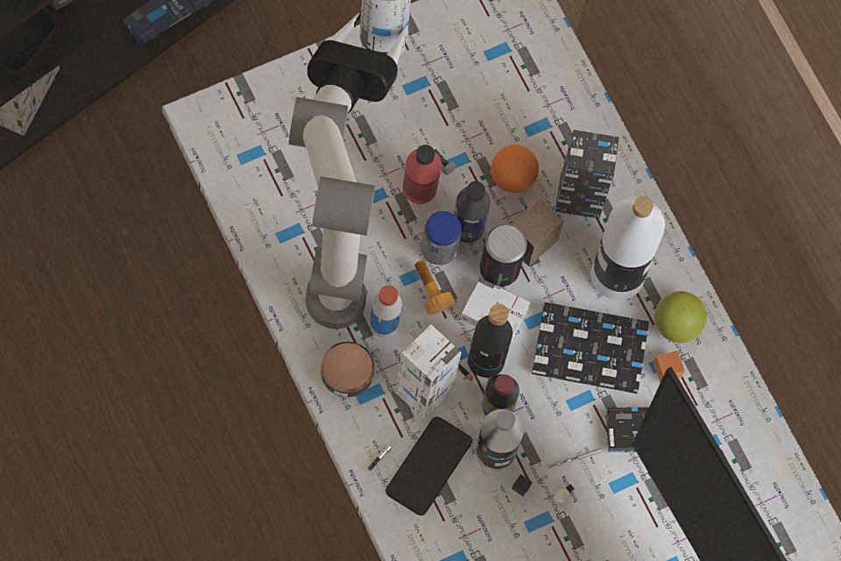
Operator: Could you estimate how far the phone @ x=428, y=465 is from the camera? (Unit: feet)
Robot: I'd say 14.5 feet.
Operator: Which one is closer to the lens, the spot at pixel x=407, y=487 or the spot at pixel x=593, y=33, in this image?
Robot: The spot at pixel x=407, y=487 is nearer.
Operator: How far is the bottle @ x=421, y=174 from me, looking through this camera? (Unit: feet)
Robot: Somewhere near 14.7 feet.
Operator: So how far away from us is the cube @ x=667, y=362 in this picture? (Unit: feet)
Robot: 14.7 feet or so.
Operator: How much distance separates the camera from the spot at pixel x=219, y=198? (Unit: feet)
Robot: It's about 15.0 feet away.
